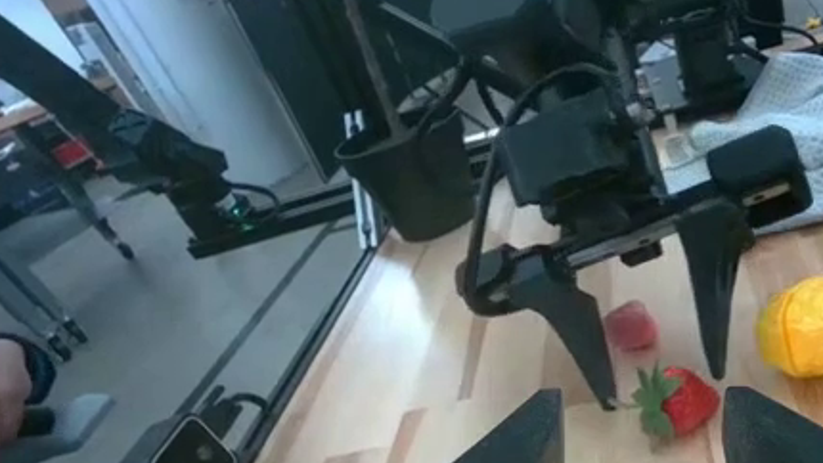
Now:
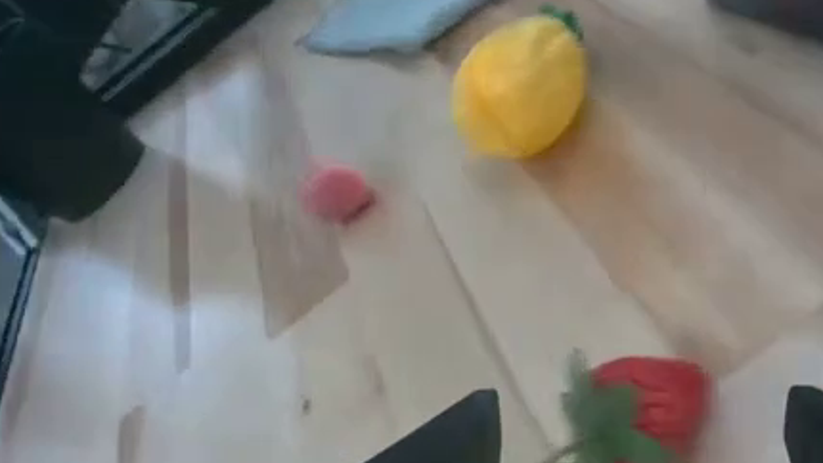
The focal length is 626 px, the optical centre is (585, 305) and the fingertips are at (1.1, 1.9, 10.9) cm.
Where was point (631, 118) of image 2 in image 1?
out of view
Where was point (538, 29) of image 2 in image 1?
out of view
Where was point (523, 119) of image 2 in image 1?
[810, 355]
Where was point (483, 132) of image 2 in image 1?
[776, 352]
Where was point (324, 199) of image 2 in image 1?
[618, 329]
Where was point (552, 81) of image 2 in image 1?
out of view
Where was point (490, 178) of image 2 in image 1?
[757, 376]
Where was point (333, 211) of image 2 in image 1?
[622, 341]
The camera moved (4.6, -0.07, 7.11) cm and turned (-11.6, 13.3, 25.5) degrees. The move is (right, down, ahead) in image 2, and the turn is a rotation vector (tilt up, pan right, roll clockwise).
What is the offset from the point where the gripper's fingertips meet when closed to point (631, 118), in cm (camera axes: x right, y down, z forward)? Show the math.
In image 1: out of view, so can't triangulate
Depth by eye ≈ 24.1 cm
Right of the camera = (x - centre x) * depth / focal length = (631 - 585) * 24.1 / 626 = 1.8 cm
Down from the camera = (y - centre y) * depth / focal length = (118 - 305) * 24.1 / 626 = -7.2 cm
From the fingertips = (right, down, depth) - fingertips = (1.8, -7.2, 24.1) - (1.1, 1.9, 10.9) = (0.7, -9.1, 13.2) cm
Would the fingertips close on that exact spot? no
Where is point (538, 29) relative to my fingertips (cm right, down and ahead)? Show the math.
In image 1: out of view, so can't triangulate
Depth by eye ≈ 22.7 cm
Right of the camera = (x - centre x) * depth / focal length = (538 - 585) * 22.7 / 626 = -1.7 cm
Down from the camera = (y - centre y) * depth / focal length = (29 - 305) * 22.7 / 626 = -10.0 cm
From the fingertips = (right, down, depth) - fingertips = (-1.7, -10.0, 22.7) - (1.1, 1.9, 10.9) = (-2.8, -11.9, 11.8) cm
Would the fingertips close on that exact spot? no
